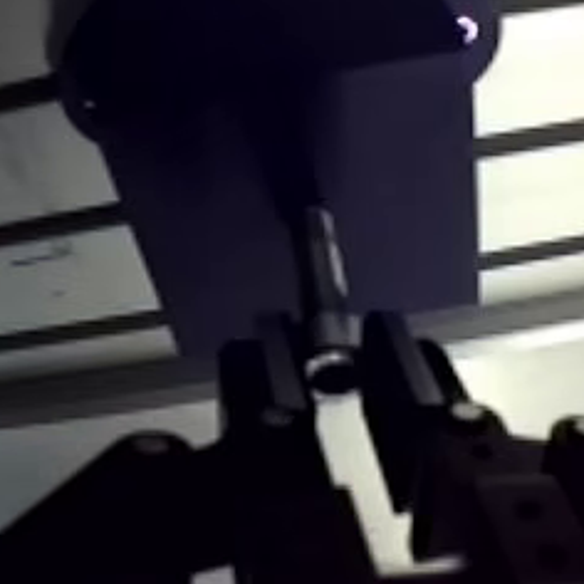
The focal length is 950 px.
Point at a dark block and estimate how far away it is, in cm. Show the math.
Pixel: (231, 58)
Edge pixels: (111, 171), (478, 78)
Size in the image = sqrt((478 - 111)**2 + (171 - 78)**2) = 379 px
Real size ~ 7.5 cm
Depth = focal length * real size / size in the image = 950 * 7.5 / 379 = 18.8 cm
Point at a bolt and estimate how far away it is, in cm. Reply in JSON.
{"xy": [325, 285], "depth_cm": 17.9}
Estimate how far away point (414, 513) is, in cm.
14.2
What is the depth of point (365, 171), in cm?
19.1
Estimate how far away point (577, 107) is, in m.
0.261
